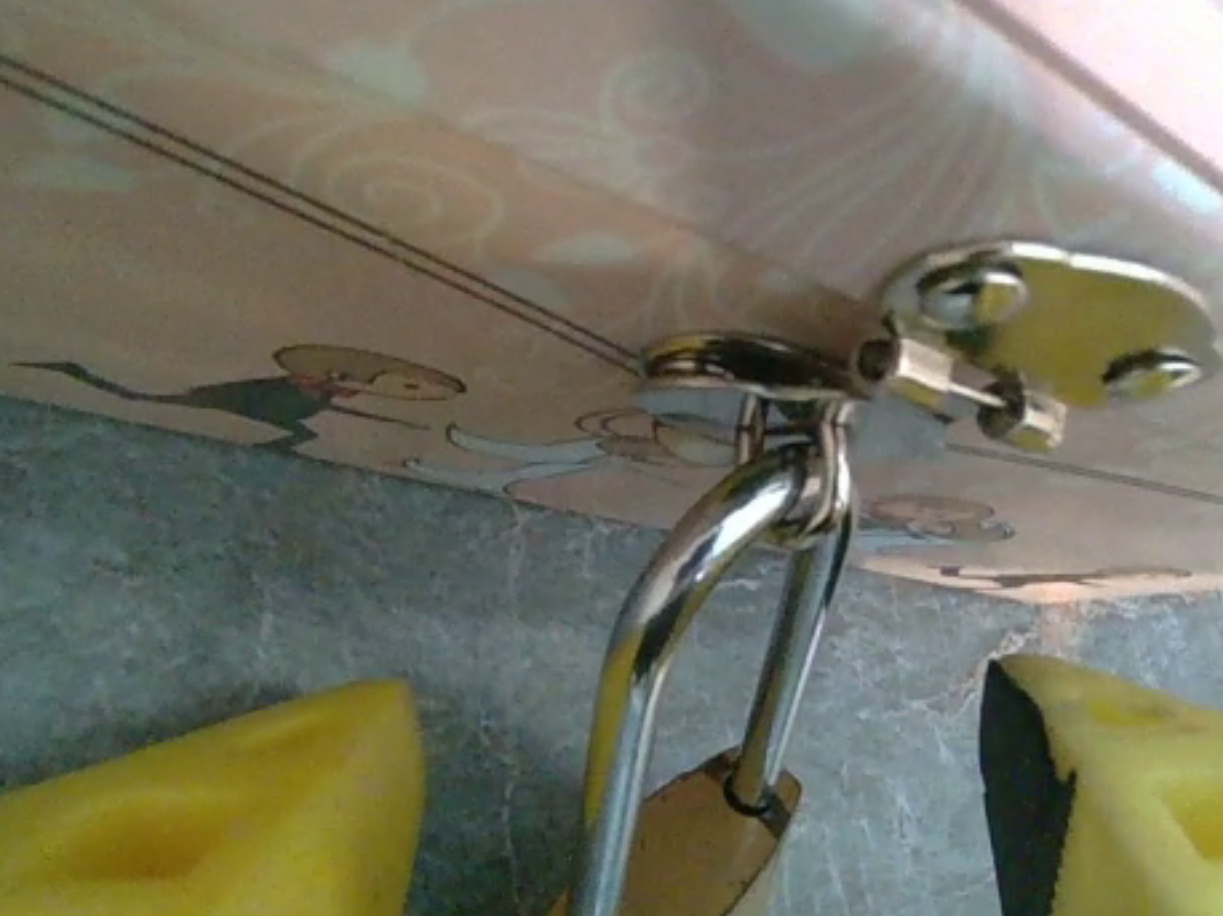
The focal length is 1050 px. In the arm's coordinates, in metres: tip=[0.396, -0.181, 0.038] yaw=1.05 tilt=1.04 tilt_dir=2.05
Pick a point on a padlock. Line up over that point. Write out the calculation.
Padlock: pixel (687, 874)
Where the gripper would land: (549, 719)
Gap right in the image ≈ 0.001 m
Gap up in the image ≈ -0.013 m
Image right, in the arm's axes = (cos(yaw), sin(yaw)) = (cos(1.05), sin(1.05)) = (0.498, 0.867)
Image up, in the arm's axes = (-sin(yaw), cos(yaw)) = (-0.867, 0.498)
Move = gap right * image right + gap up * image up = 0.001 * (0.498, 0.867) + (-0.013) * (-0.867, 0.498) = (0.012, -0.006) m
Goal = tip + move = (0.396, -0.181) + (0.012, -0.006) = (0.408, -0.187) m
Distance to move = sqrt(0.012^2 + (-0.006)^2) = 0.013 m
Lined up before moving (within 0.02 m)? 0.013 < 0.02, so yes
